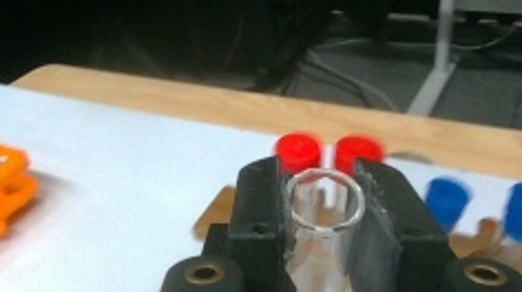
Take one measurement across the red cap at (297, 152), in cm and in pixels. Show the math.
Physical size ≈ 1.7 cm
Opposite edges: (277, 152), (319, 152)
Size in the image = 319 − 277 = 42 px
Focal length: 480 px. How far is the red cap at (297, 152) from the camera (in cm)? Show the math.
Depth = focal length × physical size ÷ size in the image = 480 × 1.7 ÷ 42 = 19.4 cm
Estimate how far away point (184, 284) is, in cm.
6.7
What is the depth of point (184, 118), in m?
0.526
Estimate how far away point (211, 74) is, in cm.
171.2
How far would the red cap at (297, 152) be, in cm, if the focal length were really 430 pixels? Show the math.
Depth = focal length × physical size ÷ size in the image = 430 × 1.7 ÷ 42 = 17.4 cm
